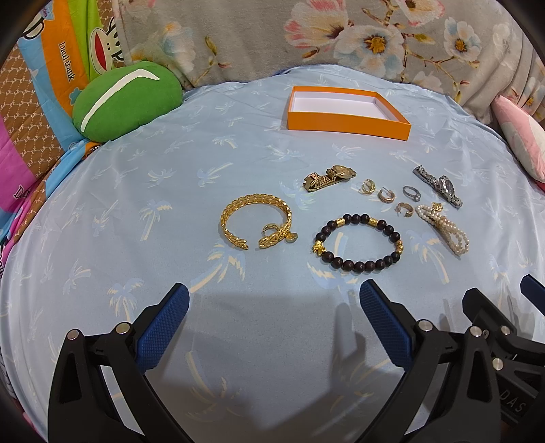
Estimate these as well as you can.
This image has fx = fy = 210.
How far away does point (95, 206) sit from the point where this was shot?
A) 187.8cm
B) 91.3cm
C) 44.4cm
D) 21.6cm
D
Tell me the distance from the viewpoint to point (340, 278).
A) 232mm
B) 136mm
B
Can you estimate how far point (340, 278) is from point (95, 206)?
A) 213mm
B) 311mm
B
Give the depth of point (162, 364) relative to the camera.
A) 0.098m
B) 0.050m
A
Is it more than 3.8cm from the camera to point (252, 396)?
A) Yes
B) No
A
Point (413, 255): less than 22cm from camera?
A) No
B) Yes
B
